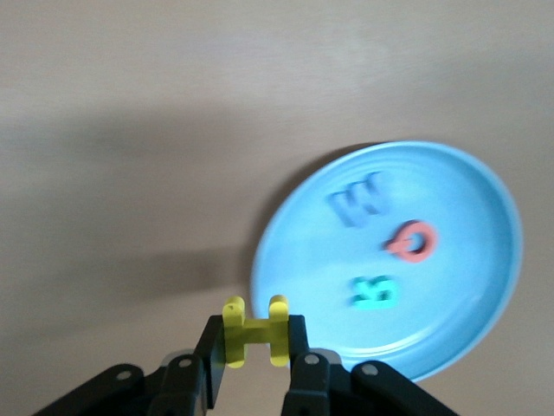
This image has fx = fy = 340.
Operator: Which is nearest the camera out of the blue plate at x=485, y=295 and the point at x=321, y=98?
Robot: The point at x=321, y=98
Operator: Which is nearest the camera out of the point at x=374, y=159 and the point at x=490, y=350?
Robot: The point at x=374, y=159
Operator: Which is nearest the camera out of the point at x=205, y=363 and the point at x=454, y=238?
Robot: The point at x=205, y=363
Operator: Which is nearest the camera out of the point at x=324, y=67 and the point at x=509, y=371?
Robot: The point at x=324, y=67
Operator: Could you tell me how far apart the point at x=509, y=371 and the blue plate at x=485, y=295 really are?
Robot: 4 inches
